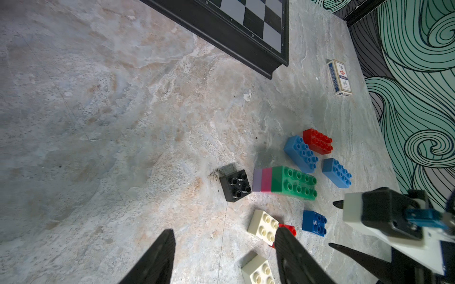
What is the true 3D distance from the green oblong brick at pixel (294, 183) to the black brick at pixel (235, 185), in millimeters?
It comes to 77 millimeters.
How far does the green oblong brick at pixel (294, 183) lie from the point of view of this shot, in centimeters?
Looks like 20.8 centimeters.
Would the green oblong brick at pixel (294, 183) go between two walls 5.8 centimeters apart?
yes
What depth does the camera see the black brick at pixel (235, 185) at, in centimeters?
The camera is 20.6 centimeters from the black brick at pixel (235, 185).
